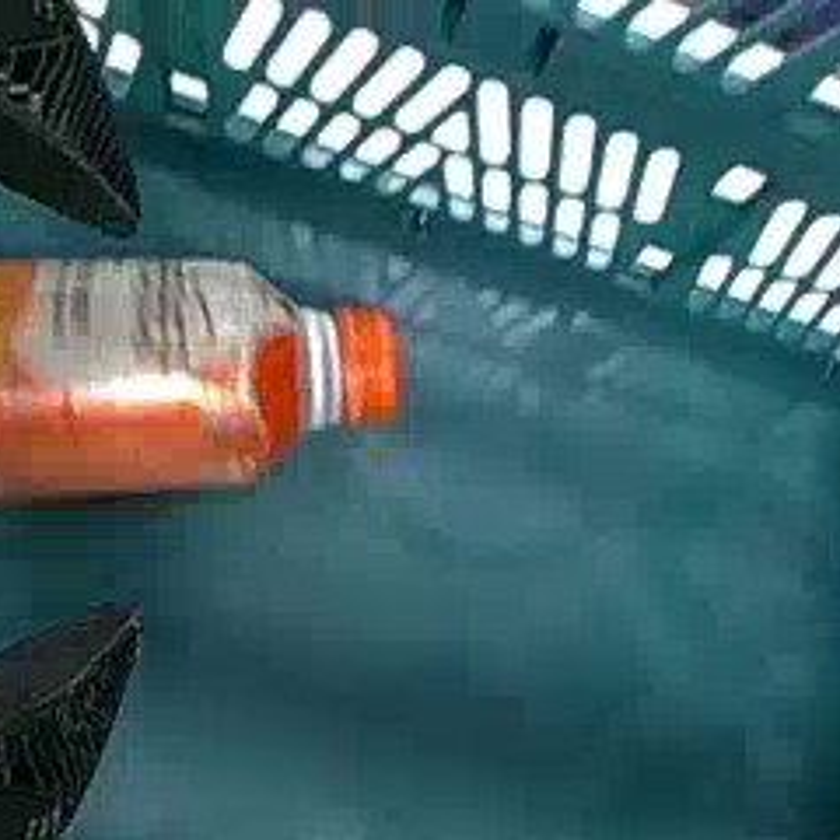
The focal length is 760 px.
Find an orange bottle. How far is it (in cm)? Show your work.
Pixel: (78, 376)
Opposite edges: (131, 261), (138, 492)
Span in the image = √((138 - 131)² + (492 - 261)²) = 231 px
Actual span ≈ 5.7 cm
Distance = focal length × actual span / span in the image = 760 × 5.7 / 231 = 18.8 cm
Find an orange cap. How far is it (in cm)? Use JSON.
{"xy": [372, 404], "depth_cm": 20.2}
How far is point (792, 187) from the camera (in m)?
0.223
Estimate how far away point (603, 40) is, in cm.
18.9
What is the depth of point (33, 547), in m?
0.227
